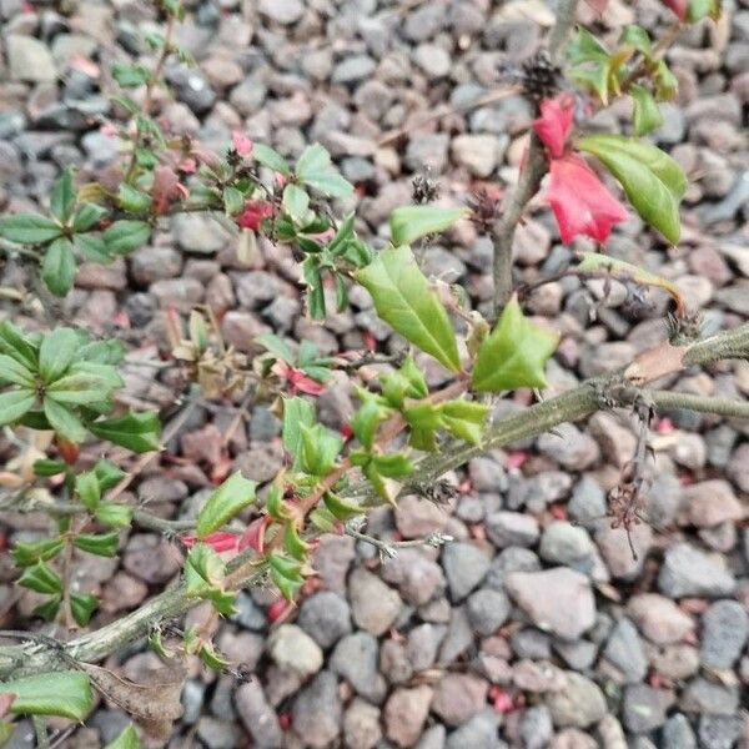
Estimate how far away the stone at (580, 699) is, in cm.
39.7
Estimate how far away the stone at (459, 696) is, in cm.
39.9
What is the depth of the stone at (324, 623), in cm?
41.4
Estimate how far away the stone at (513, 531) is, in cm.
44.1
